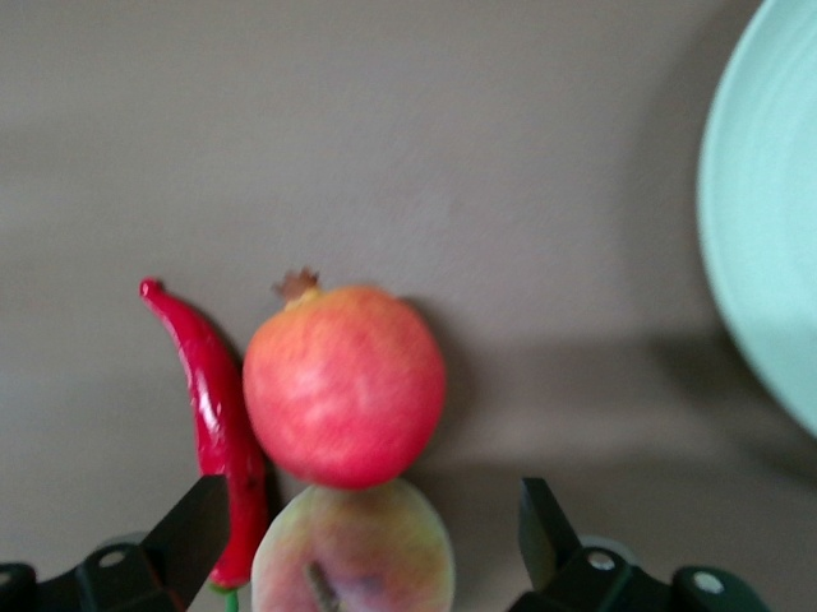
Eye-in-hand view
If a vertical line through the gripper splits the frame and I delete the piece lacking the chili pepper at (227,446), is it the right or left piece that gets deleted?
A: right B: left
Answer: A: right
Poking the green plate at (758,153) so it moves away from the image's vertical centre line: left or right side?
A: left B: right
Answer: A: left
Which side of the chili pepper at (227,446) would you tap to send it away from the middle of the picture, left or right?
A: left B: right
Answer: B: right
